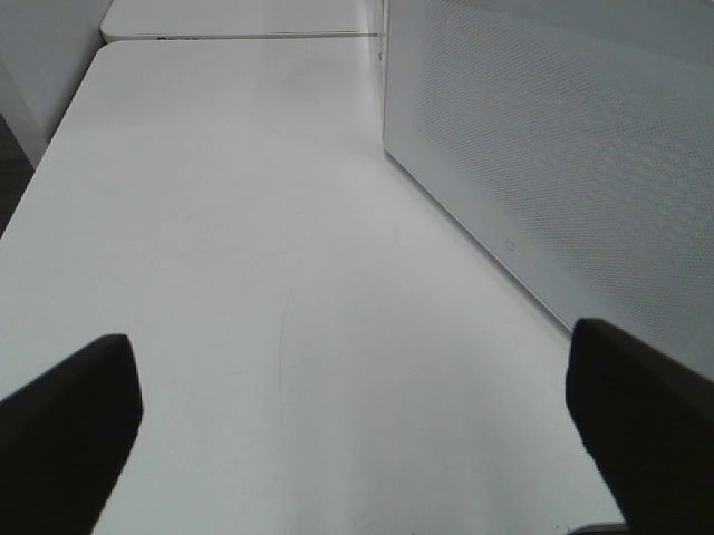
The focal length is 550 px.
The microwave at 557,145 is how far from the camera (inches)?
13.7 inches.
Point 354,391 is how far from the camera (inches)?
15.4 inches.
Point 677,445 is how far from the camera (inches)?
3.4 inches.
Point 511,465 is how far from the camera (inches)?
14.0 inches.
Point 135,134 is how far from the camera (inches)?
23.0 inches.
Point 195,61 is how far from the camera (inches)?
26.6 inches.
